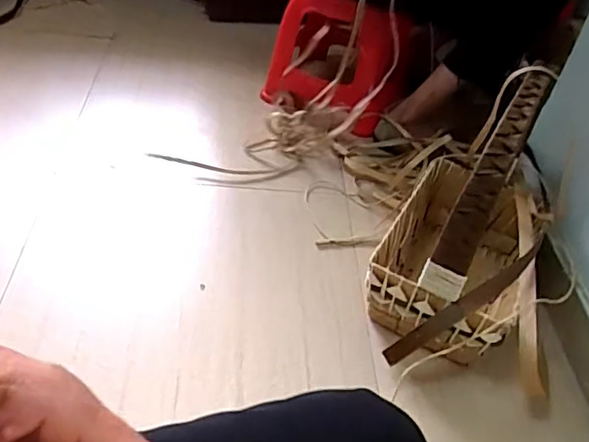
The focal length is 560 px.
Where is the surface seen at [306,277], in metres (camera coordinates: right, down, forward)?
(0.025, 0.115, 1.128)

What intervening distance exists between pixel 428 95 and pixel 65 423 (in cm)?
118.4

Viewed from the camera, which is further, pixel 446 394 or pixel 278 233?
pixel 278 233

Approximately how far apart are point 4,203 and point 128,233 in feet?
1.544

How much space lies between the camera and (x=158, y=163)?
47.54 inches

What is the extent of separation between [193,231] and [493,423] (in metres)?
0.697

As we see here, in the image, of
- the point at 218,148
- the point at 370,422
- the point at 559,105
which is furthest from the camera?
the point at 218,148

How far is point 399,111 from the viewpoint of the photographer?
1383mm

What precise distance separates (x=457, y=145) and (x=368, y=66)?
28.5 cm

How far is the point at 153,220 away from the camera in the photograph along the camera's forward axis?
1255mm

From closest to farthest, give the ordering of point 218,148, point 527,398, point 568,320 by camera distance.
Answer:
point 527,398, point 568,320, point 218,148

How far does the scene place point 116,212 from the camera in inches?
50.59

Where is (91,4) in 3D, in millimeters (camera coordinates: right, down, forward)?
(-610, -650, 1675)

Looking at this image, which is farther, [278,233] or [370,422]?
[278,233]

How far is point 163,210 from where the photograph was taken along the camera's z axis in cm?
124.1

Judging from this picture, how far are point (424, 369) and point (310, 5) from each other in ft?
2.947

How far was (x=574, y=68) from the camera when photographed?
1.103m

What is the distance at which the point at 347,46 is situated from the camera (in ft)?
5.006

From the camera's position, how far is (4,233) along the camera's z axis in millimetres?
1476

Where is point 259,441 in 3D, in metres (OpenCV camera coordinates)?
(-0.025, 0.155, 0.392)

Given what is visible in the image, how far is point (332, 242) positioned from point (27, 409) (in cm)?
91.5

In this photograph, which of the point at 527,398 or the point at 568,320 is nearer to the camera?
the point at 527,398

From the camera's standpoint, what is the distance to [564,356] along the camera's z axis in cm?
100.5
